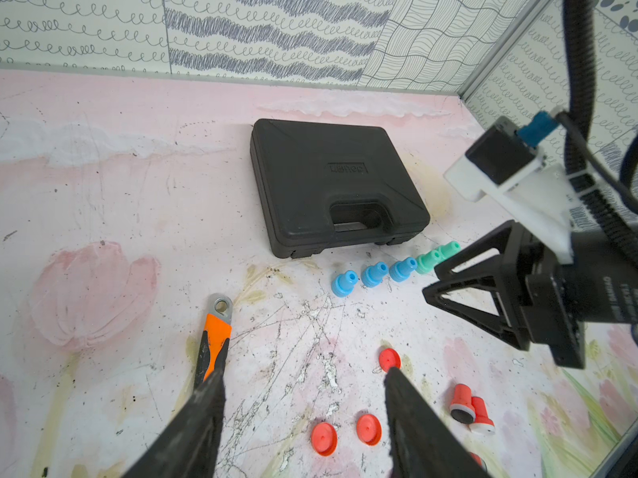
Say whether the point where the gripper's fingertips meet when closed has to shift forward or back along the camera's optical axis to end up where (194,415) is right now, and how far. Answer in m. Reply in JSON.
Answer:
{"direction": "back", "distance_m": 0.024}

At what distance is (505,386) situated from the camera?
385mm

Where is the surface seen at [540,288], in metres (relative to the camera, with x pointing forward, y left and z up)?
(0.168, -0.131, -0.027)

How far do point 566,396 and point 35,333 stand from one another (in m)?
0.657

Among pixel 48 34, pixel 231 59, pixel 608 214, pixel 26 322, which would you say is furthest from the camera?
pixel 231 59

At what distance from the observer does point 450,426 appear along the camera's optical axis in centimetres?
33.3

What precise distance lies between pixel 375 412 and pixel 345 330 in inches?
3.46

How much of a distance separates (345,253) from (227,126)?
0.889 feet

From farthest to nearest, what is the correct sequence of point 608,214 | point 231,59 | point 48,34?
point 231,59
point 48,34
point 608,214

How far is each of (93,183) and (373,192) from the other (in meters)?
0.357

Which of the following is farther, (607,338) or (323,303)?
(607,338)

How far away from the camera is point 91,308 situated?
257 mm

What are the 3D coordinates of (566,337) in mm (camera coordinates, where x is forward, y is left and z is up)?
(170, -147, -55)

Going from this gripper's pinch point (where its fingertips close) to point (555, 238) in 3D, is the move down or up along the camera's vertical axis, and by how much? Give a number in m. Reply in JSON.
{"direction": "up", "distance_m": 0.049}

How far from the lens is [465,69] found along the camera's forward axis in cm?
76.8

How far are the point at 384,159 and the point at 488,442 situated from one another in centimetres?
37.0

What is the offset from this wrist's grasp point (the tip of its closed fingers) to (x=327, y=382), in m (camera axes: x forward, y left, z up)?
(0.210, -0.013, -0.102)

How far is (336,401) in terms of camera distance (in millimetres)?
300

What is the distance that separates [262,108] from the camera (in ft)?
1.572

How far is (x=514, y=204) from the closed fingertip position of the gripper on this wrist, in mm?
171

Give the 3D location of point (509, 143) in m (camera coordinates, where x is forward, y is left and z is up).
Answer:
(0.171, -0.117, 0.055)

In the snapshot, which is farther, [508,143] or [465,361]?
[465,361]

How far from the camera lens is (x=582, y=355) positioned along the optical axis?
178 mm

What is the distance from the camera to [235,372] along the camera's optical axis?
0.277m

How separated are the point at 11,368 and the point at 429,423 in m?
0.333

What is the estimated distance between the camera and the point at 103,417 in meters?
0.227
